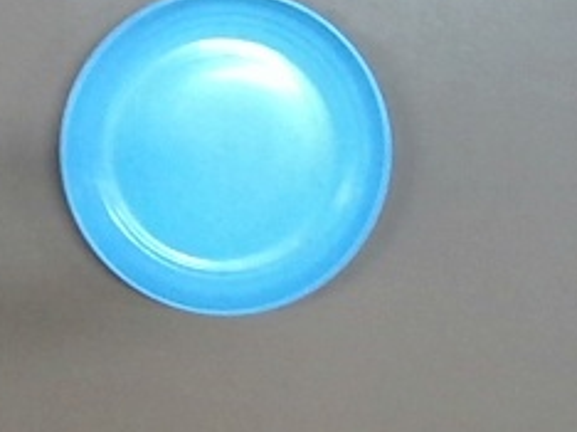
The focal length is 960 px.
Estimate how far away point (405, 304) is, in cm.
61.2
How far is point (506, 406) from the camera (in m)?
0.623
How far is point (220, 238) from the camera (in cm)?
59.6
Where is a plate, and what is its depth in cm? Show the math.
Position in the image: (225, 151)
Edge pixels: (60, 151), (390, 151)
Apparent size = 390 - 60 = 330 px
Actual size ≈ 19.8 cm
Depth = focal length × actual size / apparent size = 960 × 19.8 / 330 = 57.6 cm
